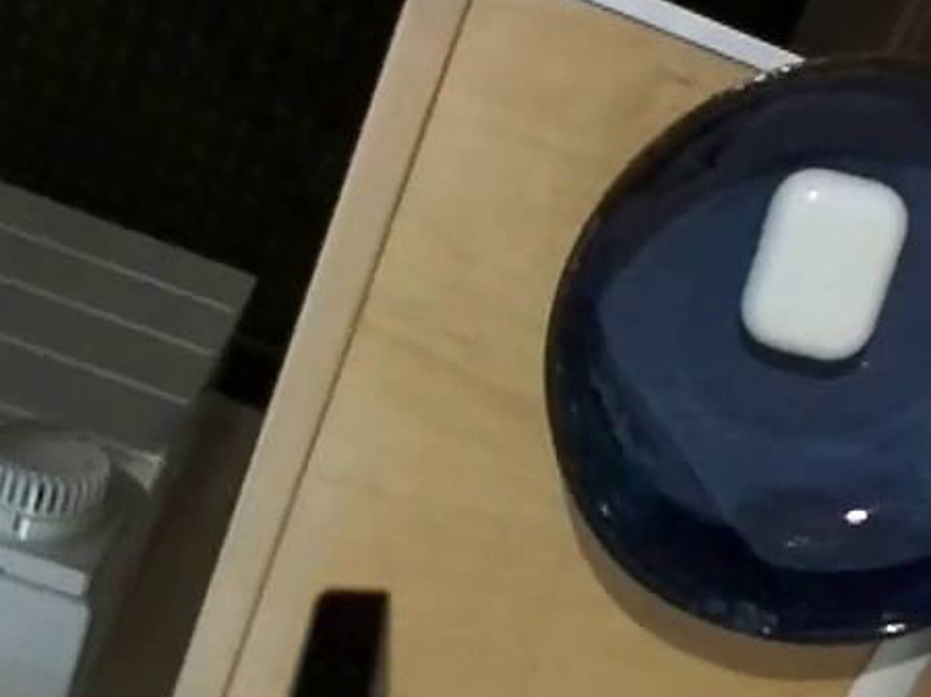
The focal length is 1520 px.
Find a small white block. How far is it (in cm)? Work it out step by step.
Position in the image: (826, 267)
Endpoints: (797, 354), (850, 174)
Size in pixels = sqrt((850 - 797)^2 + (354 - 174)^2) = 188 px
Actual size ≈ 6.2 cm
Distance from the camera = focal length * actual size / size in pixels = 1520 * 6.2 / 188 = 50.1 cm
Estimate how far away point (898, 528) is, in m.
0.529
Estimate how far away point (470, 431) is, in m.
0.550
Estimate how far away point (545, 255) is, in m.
0.519
